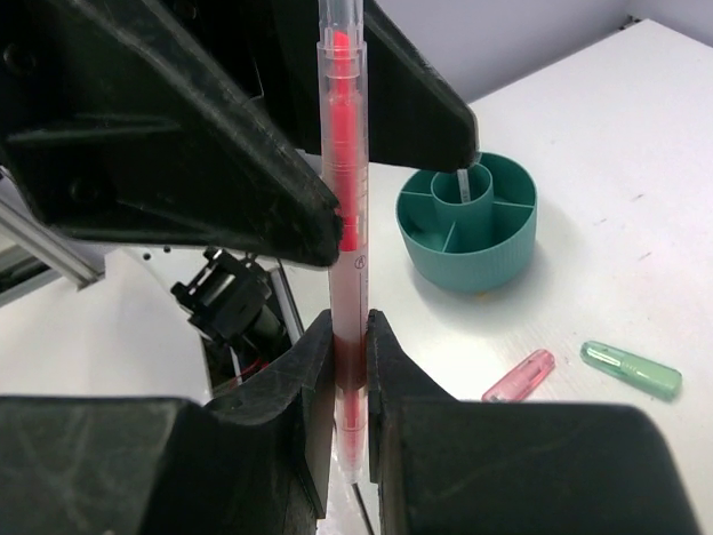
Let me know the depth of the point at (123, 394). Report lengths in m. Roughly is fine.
0.58 meters
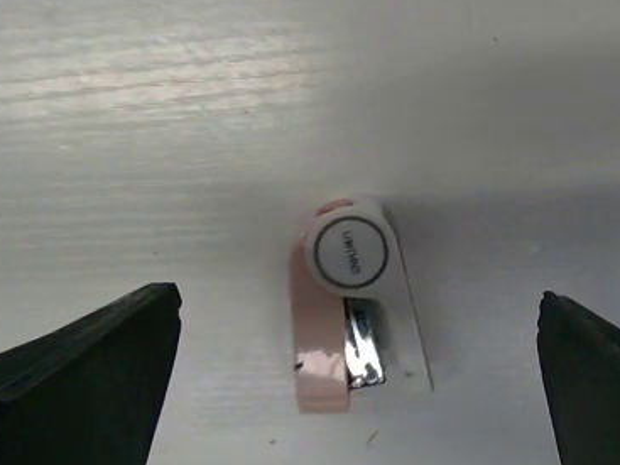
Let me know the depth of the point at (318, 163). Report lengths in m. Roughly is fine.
0.21 meters
